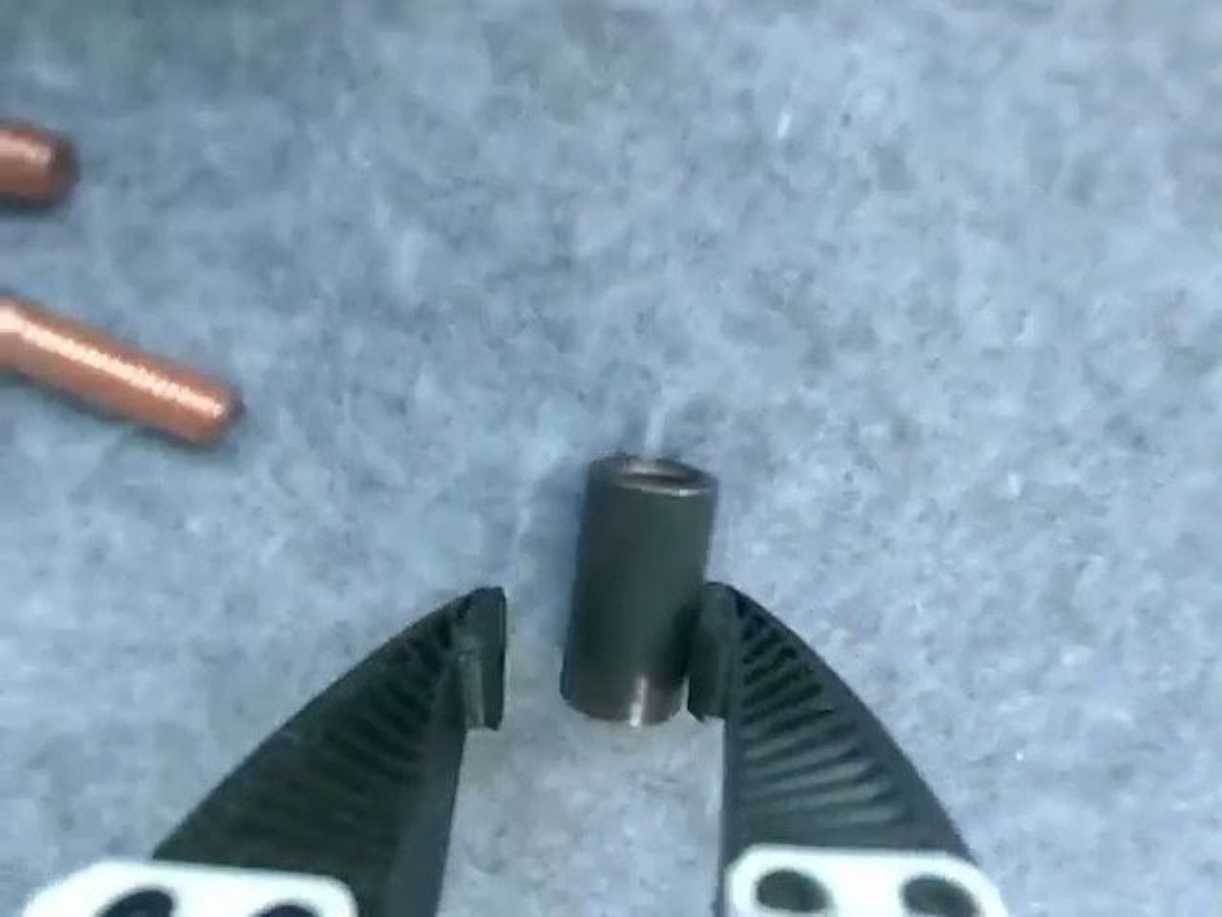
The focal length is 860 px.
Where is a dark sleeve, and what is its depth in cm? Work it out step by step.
Position in the image: (634, 575)
Endpoints: (573, 582), (698, 597)
Size in the image = √((698 − 573)² + (597 − 582)²) = 126 px
Real size ≈ 1.9 cm
Depth = focal length × real size / size in the image = 860 × 1.9 / 126 = 13.0 cm
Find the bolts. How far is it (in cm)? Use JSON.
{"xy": [115, 373], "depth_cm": 12.2}
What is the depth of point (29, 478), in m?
0.132
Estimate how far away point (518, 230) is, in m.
0.126
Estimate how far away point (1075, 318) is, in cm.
13.1
